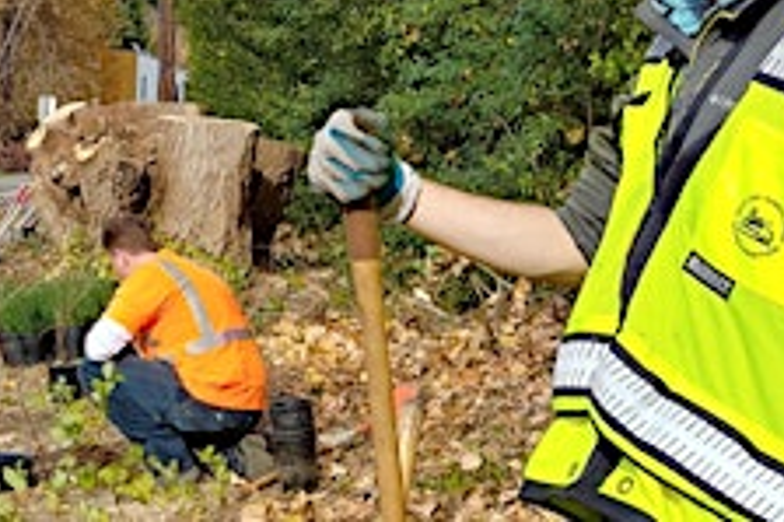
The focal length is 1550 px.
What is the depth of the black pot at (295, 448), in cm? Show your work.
Edges: (288, 394), (295, 489)
Physical size ≈ 36.4 cm
Apparent size = √((295 − 288)² + (489 − 394)²) = 95 px
Distance = focal length × physical size ÷ apparent size = 1550 × 36.4 ÷ 95 = 593.9 cm
